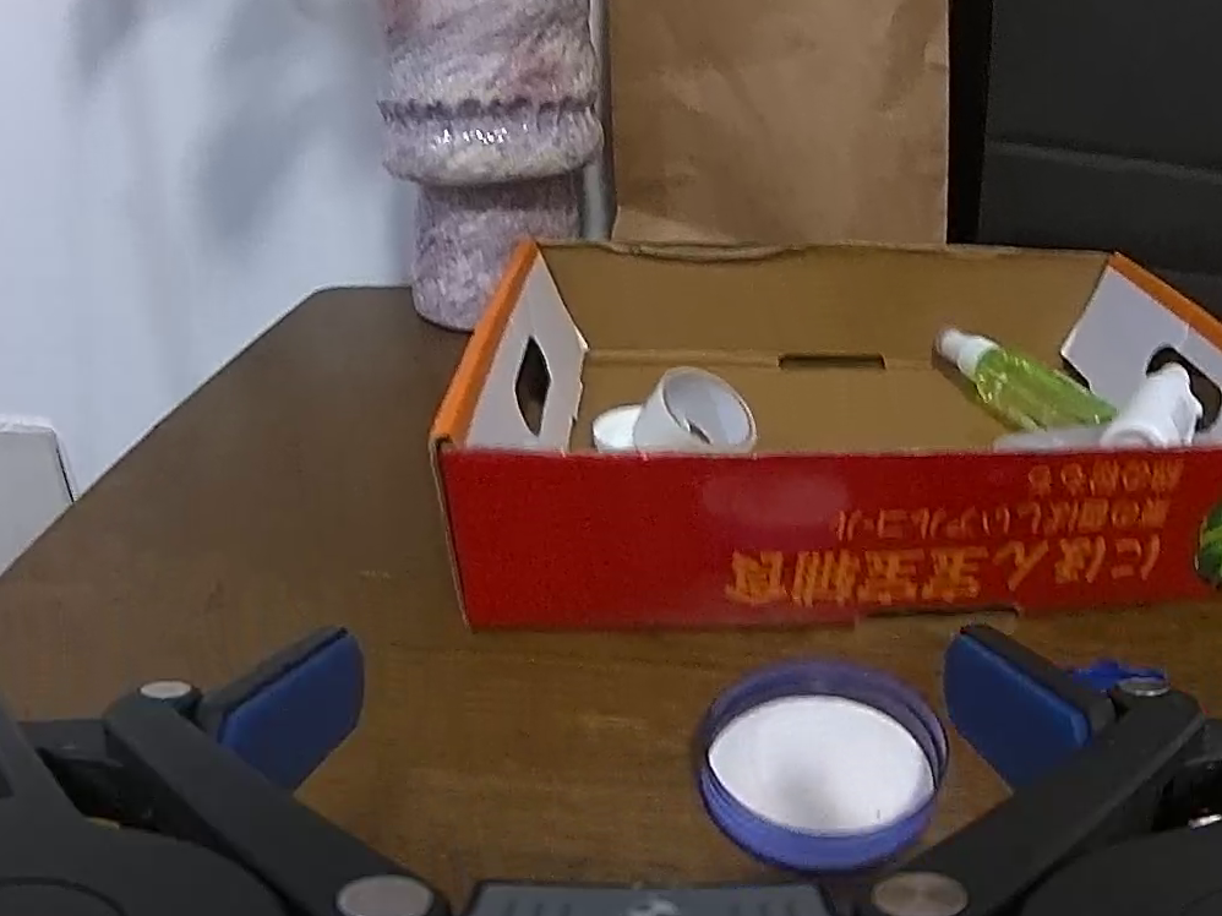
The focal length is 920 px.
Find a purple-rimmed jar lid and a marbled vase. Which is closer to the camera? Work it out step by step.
Purple-rimmed jar lid: at (820, 759), depth ≈ 24.1 cm
Marbled vase: at (487, 18), depth ≈ 44.8 cm
Depths: 24.1 < 44.8
Closer to the camera: purple-rimmed jar lid
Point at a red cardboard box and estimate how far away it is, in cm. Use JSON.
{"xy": [876, 500], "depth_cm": 27.0}
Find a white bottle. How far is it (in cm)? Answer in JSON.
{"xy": [1161, 416], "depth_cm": 28.1}
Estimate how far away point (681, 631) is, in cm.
29.7
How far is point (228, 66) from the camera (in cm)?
59.3
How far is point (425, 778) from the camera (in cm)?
23.7
